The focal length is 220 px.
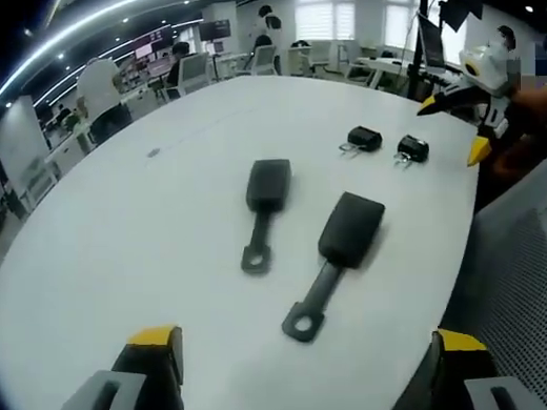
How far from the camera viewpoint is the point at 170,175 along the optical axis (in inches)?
14.34

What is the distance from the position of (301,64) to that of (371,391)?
13.995 feet

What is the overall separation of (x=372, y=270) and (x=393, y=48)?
4249 millimetres

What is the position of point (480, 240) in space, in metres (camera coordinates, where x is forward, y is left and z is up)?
(0.199, -0.273, -0.041)

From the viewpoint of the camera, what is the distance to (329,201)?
10.43 inches

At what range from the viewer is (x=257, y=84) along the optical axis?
2.602 feet

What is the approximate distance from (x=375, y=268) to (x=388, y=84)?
2632 millimetres

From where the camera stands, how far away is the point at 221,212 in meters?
0.275

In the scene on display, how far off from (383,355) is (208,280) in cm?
17.4

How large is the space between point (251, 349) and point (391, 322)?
120 mm

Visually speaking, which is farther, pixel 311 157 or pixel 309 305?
pixel 311 157

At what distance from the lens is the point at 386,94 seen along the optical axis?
628mm

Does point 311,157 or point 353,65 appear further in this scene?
point 353,65

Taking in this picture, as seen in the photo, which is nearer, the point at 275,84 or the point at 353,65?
the point at 275,84

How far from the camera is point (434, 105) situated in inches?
11.07

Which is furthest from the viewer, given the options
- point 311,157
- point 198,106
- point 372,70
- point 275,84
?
point 372,70

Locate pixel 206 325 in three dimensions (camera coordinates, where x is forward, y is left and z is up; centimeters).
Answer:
(17.1, 6.3, -10.4)

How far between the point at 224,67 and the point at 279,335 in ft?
11.437

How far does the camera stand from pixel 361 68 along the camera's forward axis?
208.9cm

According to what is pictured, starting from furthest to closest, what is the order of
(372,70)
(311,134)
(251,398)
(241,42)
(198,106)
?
(241,42), (372,70), (198,106), (311,134), (251,398)

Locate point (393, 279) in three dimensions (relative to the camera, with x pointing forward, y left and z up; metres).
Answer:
(0.179, -0.112, -0.069)

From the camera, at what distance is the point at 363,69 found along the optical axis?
209.4 cm

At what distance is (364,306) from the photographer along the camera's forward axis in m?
0.165
